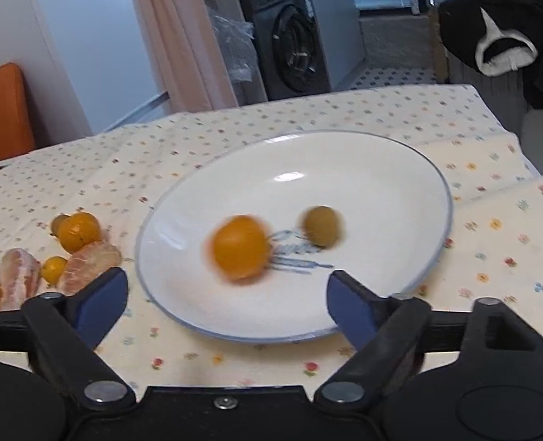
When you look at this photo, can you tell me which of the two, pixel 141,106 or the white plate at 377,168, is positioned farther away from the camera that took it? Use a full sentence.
As for pixel 141,106 and the white plate at 377,168, the farther away is pixel 141,106.

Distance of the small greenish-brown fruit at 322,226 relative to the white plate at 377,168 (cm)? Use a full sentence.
Between the white plate at 377,168 and the small greenish-brown fruit at 322,226, the distance is 7.0cm.

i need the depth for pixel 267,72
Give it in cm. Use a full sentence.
Looking through the camera, pixel 267,72 is about 168.5cm away.

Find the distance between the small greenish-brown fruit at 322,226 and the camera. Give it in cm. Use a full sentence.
The depth of the small greenish-brown fruit at 322,226 is 26.6cm.

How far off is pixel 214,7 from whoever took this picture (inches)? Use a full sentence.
The estimated depth of pixel 214,7 from the camera is 56.1in.

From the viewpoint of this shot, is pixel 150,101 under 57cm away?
No.

